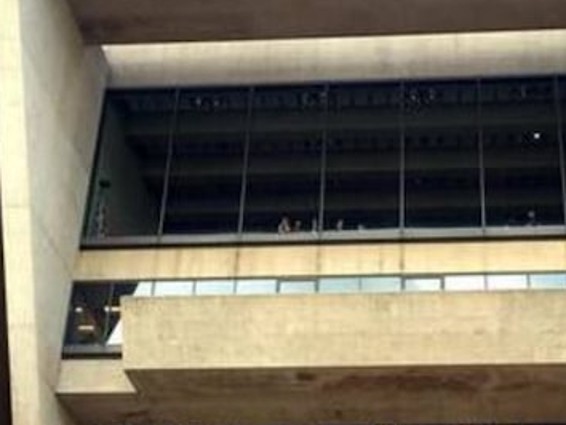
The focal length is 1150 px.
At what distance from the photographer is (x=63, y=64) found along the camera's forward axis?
23.6m

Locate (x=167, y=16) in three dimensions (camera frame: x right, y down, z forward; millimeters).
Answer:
(-2386, -4045, 24641)

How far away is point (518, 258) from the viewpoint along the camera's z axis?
74.9ft

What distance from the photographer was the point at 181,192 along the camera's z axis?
26.5 m

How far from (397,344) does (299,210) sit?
245 inches

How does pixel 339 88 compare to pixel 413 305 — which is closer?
pixel 413 305

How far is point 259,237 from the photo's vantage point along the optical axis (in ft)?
78.3

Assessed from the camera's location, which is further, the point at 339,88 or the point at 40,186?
the point at 339,88

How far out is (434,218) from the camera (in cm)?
2492

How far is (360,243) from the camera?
23413 millimetres

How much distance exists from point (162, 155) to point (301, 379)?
26.4ft

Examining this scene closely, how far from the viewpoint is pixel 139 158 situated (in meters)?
27.2

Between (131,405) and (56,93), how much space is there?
20.5 feet

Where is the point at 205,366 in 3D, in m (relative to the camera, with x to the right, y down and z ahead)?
(-1.39, 2.77, 20.70)

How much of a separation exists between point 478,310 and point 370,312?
6.31 feet

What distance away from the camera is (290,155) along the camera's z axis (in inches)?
1048

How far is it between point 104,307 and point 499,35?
11.3m

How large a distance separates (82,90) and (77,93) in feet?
1.41

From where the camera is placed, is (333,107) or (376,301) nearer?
(376,301)

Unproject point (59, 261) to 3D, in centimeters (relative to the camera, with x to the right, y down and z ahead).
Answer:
(-428, 96, 2255)

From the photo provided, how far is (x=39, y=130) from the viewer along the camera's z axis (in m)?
21.6
